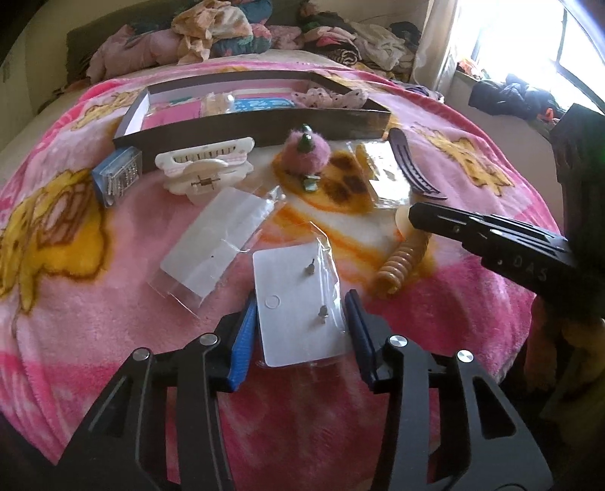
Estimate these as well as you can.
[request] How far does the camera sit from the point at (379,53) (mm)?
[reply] 1228 mm.
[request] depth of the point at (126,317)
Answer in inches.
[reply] 3.7 in.
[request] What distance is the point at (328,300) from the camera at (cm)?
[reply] 10.6 cm.
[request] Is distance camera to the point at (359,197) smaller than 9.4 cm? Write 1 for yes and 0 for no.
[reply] 0
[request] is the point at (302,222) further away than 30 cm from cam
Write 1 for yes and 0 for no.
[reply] 0
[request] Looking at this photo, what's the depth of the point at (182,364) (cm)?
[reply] 6.0 cm.
